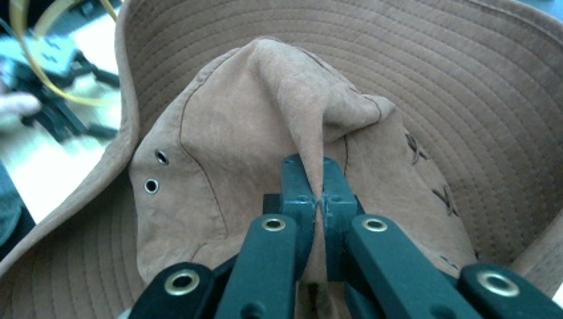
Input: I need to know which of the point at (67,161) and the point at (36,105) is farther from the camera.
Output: The point at (67,161) is farther.
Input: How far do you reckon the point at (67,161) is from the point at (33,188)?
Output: About 0.053 metres, straight-line.
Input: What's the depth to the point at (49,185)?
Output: Maybe 0.401 metres.
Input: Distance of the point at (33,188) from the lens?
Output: Its depth is about 0.400 metres.
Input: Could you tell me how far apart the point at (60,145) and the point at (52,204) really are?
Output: Close to 0.093 metres.
